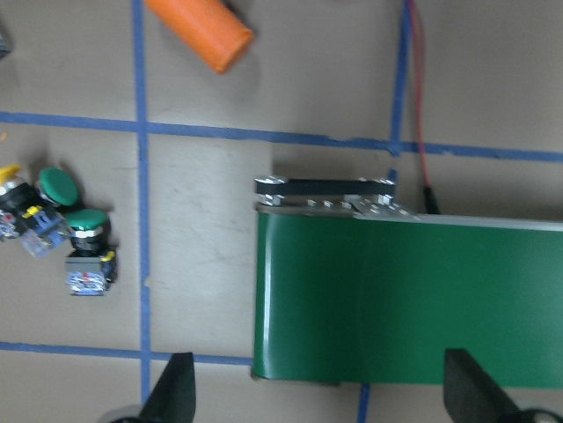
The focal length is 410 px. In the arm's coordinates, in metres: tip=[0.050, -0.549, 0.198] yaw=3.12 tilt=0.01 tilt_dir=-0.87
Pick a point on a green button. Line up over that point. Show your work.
Green button: pixel (59, 187)
Where the gripper would land: (302, 267)
Gap right in the picture ≈ -0.209 m
Gap up in the picture ≈ 0.062 m
Picture right, in the arm's axes = (cos(yaw), sin(yaw)) = (cos(3.12), sin(3.12)) = (-1.000, 0.022)
Picture up, in the arm's axes = (-sin(yaw), cos(yaw)) = (-0.022, -1.000)
Move = gap right * picture right + gap up * picture up = -0.209 * (-1.000, 0.022) + 0.062 * (-0.022, -1.000) = (0.208, -0.067) m
New position = tip + move = (0.050, -0.549) + (0.208, -0.067) = (0.258, -0.616) m
Length of the move = sqrt(0.208^2 + (-0.067)^2) = 0.219 m
Lined up before moving (within 0.02 m)? 0.219 >= 0.02, so no
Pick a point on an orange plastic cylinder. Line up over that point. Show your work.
Orange plastic cylinder: pixel (206, 25)
Where the gripper would land: (302, 267)
Gap right in the picture ≈ -0.072 m
Gap up in the picture ≈ 0.187 m
Picture right, in the arm's axes = (cos(yaw), sin(yaw)) = (cos(3.12), sin(3.12)) = (-1.000, 0.022)
Picture up, in the arm's axes = (-sin(yaw), cos(yaw)) = (-0.022, -1.000)
Move = gap right * picture right + gap up * picture up = -0.072 * (-1.000, 0.022) + 0.187 * (-0.022, -1.000) = (0.068, -0.189) m
New position = tip + move = (0.050, -0.549) + (0.068, -0.189) = (0.118, -0.738) m
Length of the move = sqrt(0.068^2 + (-0.189)^2) = 0.201 m
Lined up before moving (within 0.02 m)? 0.201 >= 0.02, so no
